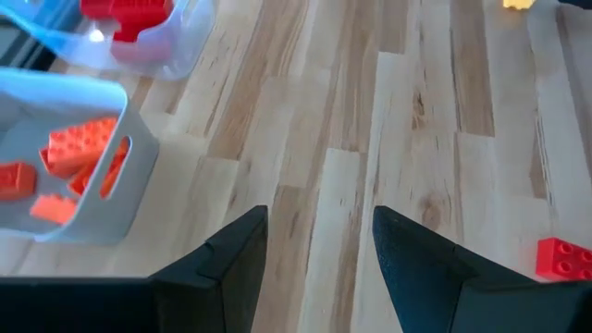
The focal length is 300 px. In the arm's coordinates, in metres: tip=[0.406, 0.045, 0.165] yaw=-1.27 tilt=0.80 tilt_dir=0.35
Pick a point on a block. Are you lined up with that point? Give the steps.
Block: pixel (564, 259)
Where the gripper would land if lowered straight down: (319, 276)
Error right in the image ≈ 0.205 m
Error up in the image ≈ 0.010 m
Image right, in the arm's axes = (cos(yaw), sin(yaw)) = (cos(-1.27), sin(-1.27)) = (0.296, -0.955)
Image up, in the arm's axes = (-sin(yaw), cos(yaw)) = (0.955, 0.296)
Move = error right · image right + error up · image up = 0.205 · (0.296, -0.955) + 0.010 · (0.955, 0.296) = (0.070, -0.193) m
Target = tip + move = (0.406, 0.045) + (0.070, -0.193) = (0.476, -0.148) m
Length of the move = √(0.070² + (-0.193)²) = 0.205 m
Lined up (within 0.02 m)? 0.205 ≥ 0.02, so no
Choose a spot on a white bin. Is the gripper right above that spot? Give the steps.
White bin: pixel (48, 101)
Where the gripper would land if lowered straight down: (319, 276)
Error right in the image ≈ -0.275 m
Error up in the image ≈ 0.166 m
Image right, in the arm's axes = (cos(yaw), sin(yaw)) = (cos(-1.27), sin(-1.27)) = (0.296, -0.955)
Image up, in the arm's axes = (-sin(yaw), cos(yaw)) = (0.955, 0.296)
Move = error right · image right + error up · image up = -0.275 · (0.296, -0.955) + 0.166 · (0.955, 0.296) = (0.077, 0.312) m
Target = tip + move = (0.406, 0.045) + (0.077, 0.312) = (0.483, 0.357) m
Length of the move = √(0.077² + 0.312²) = 0.321 m
Lined up (within 0.02 m)? 0.321 ≥ 0.02, so no
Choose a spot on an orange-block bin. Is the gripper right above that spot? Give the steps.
Orange-block bin: pixel (54, 207)
Where the gripper would land if lowered straight down: (319, 276)
Error right in the image ≈ -0.237 m
Error up in the image ≈ 0.054 m
Image right, in the arm's axes = (cos(yaw), sin(yaw)) = (cos(-1.27), sin(-1.27)) = (0.296, -0.955)
Image up, in the arm's axes = (-sin(yaw), cos(yaw)) = (0.955, 0.296)
Move = error right · image right + error up · image up = -0.237 · (0.296, -0.955) + 0.054 · (0.955, 0.296) = (-0.019, 0.242) m
Target = tip + move = (0.406, 0.045) + (-0.019, 0.242) = (0.387, 0.287) m
Length of the move = √((-0.019)² + 0.242²) = 0.243 m
Lined up (within 0.02 m)? 0.243 ≥ 0.02, so no
